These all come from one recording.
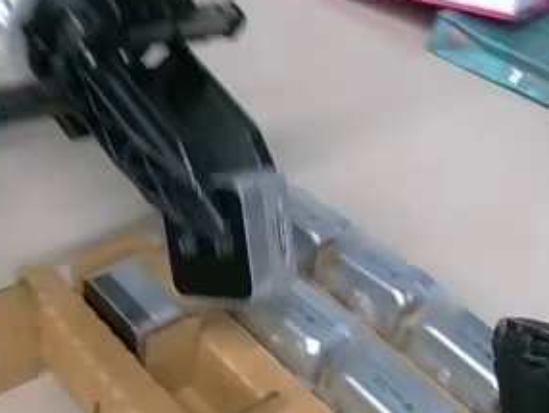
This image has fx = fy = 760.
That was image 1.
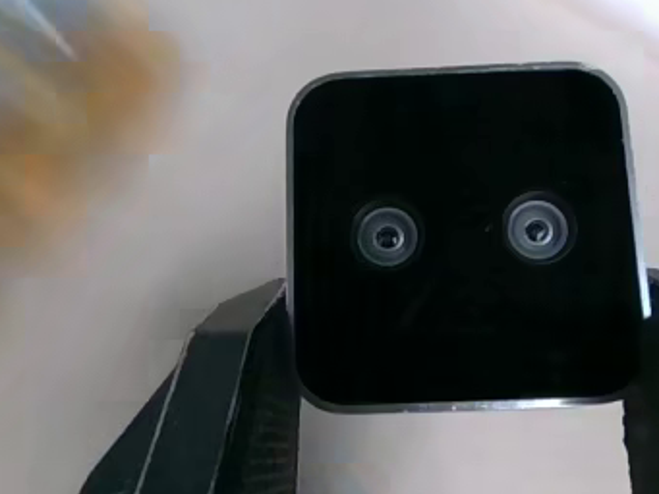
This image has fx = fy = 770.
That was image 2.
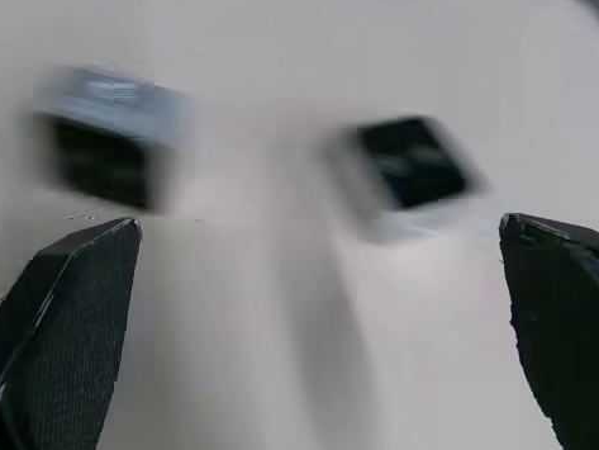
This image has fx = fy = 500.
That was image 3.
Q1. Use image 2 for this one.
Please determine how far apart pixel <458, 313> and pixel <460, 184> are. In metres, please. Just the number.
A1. 0.016

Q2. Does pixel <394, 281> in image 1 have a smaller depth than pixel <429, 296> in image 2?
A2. no

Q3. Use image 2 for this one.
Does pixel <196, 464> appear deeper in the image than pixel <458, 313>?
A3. no

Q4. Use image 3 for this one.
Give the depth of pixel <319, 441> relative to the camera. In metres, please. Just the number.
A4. 0.143

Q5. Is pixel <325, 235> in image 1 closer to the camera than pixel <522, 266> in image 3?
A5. no

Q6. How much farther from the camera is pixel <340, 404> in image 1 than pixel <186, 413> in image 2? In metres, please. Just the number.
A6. 0.197

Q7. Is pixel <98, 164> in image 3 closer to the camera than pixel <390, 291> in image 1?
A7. yes

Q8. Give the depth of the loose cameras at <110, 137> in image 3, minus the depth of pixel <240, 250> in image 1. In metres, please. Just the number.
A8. -0.082

